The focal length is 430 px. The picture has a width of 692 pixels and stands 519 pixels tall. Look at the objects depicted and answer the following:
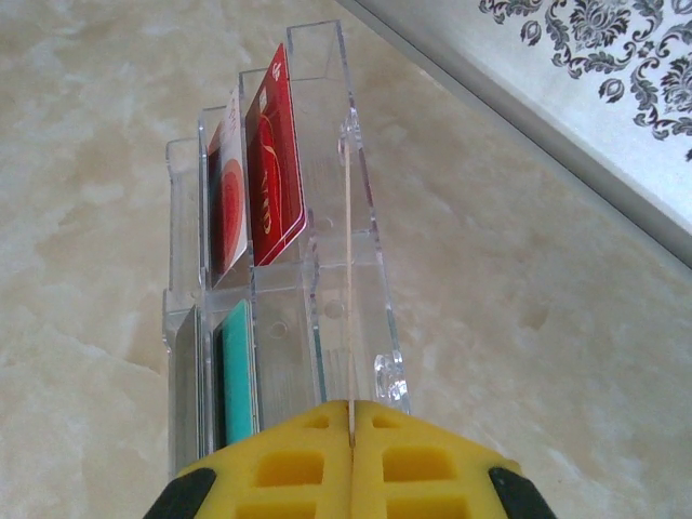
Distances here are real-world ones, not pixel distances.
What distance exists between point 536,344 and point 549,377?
1.8cm

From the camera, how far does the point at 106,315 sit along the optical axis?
0.754 ft

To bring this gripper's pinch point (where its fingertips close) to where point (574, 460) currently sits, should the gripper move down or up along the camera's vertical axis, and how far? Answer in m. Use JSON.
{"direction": "down", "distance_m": 0.062}

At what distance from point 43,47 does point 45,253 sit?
163 mm

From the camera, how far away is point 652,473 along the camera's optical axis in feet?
0.685

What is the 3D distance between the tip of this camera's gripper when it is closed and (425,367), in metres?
0.139

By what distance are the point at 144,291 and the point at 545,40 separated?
0.906ft

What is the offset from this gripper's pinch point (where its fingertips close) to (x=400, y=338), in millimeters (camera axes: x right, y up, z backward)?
(29, -5, -136)

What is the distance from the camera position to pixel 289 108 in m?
0.171

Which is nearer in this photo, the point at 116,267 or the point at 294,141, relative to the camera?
the point at 294,141

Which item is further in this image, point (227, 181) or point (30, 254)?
point (30, 254)

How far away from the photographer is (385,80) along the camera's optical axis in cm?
29.5

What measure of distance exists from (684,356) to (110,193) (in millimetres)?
343

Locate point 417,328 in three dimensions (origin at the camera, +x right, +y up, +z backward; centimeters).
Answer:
(3.9, -3.5, -23.2)

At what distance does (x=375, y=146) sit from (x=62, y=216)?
0.641ft

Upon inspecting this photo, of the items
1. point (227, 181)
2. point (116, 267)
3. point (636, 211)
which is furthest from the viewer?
point (636, 211)

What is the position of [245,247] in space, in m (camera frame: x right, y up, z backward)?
(-0.039, 0.007, -0.168)

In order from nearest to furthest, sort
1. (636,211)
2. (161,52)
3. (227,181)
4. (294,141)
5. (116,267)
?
(294,141)
(227,181)
(116,267)
(636,211)
(161,52)

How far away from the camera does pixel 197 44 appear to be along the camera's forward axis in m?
0.303

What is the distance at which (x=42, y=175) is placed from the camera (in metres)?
0.260

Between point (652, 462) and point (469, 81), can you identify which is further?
point (469, 81)

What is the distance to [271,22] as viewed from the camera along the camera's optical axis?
313mm

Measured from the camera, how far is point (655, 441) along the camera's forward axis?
0.214 metres

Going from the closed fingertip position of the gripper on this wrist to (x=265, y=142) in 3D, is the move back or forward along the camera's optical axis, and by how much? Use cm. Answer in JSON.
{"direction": "forward", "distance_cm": 9.2}

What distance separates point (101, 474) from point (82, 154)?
0.620 ft

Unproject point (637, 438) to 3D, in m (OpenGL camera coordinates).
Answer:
(0.148, -0.089, -0.214)

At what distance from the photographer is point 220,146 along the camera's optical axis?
21.0 centimetres
